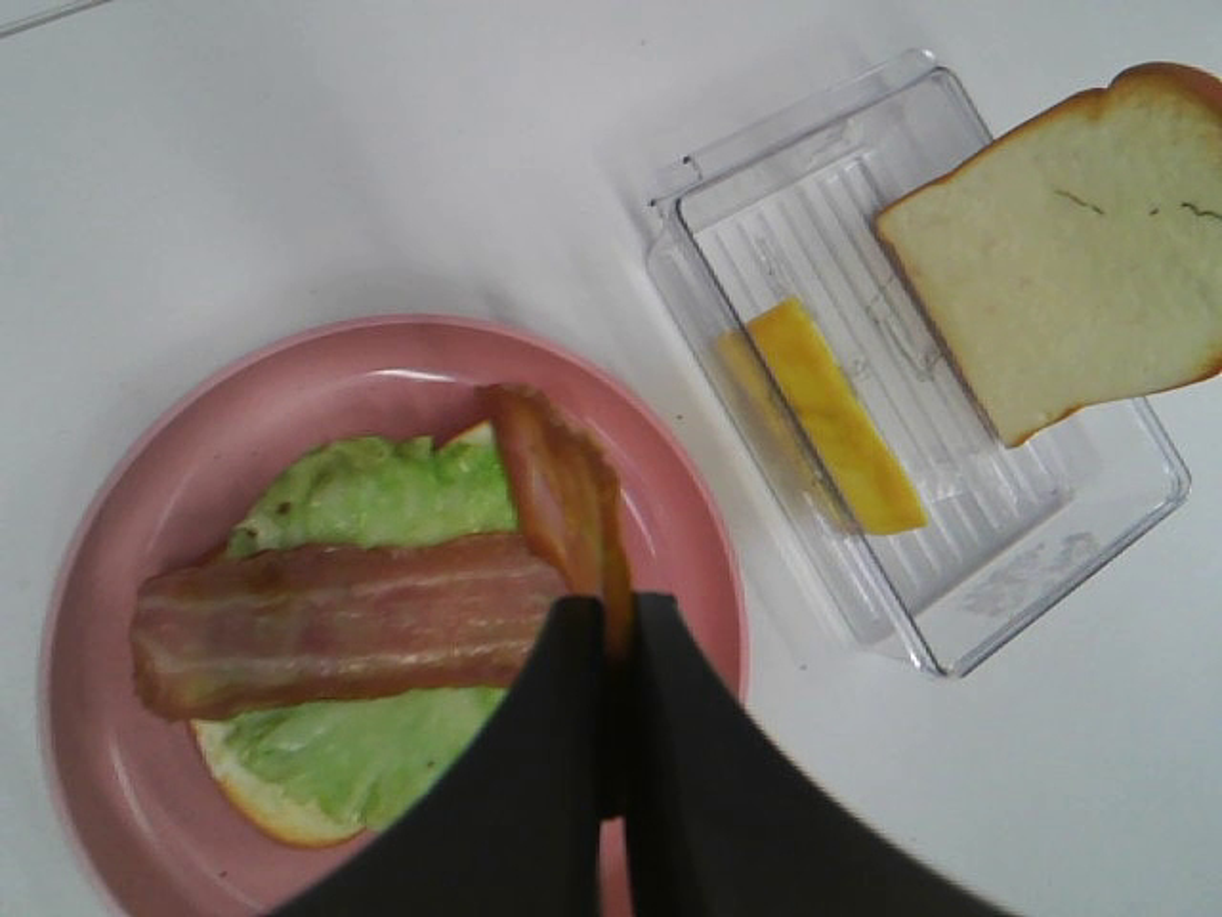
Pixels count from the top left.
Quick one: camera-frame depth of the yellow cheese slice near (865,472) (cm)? 29.2 centimetres.
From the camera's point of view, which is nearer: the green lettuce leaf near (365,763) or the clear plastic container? The green lettuce leaf.
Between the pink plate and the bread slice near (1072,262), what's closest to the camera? The pink plate.
